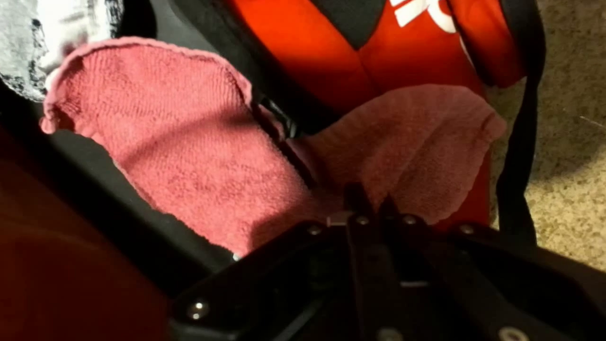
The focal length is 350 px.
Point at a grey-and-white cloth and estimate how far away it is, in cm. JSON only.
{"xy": [47, 26], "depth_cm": 18.1}
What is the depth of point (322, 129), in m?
0.16
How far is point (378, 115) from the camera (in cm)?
16.1
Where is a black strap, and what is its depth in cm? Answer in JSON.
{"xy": [522, 15], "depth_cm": 20.4}
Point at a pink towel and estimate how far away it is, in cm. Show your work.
Pixel: (148, 95)
Endpoints: (41, 123), (469, 189)
Span in pixels = sqrt((469 - 41)^2 + (189 - 123)^2) = 433 px
Actual span: about 24.5 cm
Distance from the camera = focal length * actual span / span in pixels = 350 * 24.5 / 433 = 19.8 cm
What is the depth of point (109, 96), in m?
0.19
